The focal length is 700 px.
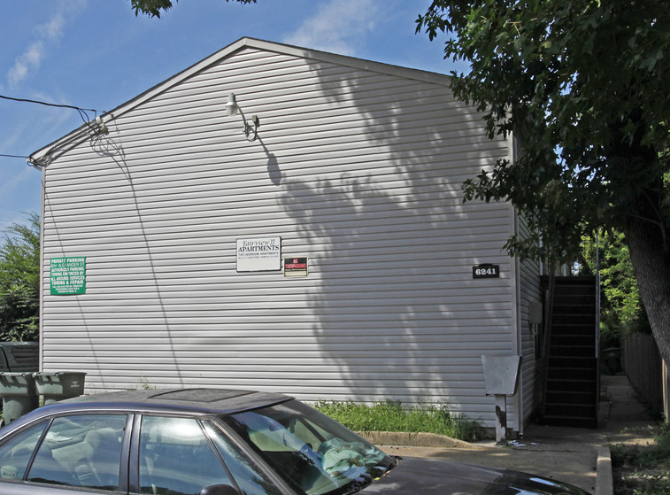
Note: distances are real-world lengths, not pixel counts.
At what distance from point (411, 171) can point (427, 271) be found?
5.67 feet

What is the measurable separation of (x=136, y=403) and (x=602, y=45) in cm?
416

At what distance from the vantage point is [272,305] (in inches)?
499

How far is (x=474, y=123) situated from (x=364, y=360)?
4.41 meters

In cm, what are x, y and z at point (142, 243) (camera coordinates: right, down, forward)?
(-382, -7, 1371)

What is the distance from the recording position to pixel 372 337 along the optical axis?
12033 mm

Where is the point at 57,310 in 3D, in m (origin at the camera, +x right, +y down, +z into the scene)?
(-5.76, 1.30, 14.25)

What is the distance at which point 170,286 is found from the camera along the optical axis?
44.1ft

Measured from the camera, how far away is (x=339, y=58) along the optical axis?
1254 centimetres

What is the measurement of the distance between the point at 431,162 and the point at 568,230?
3802 millimetres

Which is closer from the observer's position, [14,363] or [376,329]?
[376,329]

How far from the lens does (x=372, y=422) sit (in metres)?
11.3

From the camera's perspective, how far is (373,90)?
1235cm

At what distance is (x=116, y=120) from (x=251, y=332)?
526cm

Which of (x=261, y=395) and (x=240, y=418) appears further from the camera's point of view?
(x=261, y=395)

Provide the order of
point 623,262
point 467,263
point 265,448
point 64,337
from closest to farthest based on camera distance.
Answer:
point 265,448 → point 467,263 → point 64,337 → point 623,262

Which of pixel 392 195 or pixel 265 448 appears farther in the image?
pixel 392 195

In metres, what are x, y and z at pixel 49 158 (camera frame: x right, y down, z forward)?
(-6.09, -1.88, 14.55)

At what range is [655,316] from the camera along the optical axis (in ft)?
23.0

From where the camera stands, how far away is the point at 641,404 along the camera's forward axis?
1656 centimetres

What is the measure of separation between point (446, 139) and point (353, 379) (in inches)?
172

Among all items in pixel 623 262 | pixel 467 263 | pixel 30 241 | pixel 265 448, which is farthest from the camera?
pixel 623 262

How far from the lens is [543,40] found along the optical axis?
18.6 ft
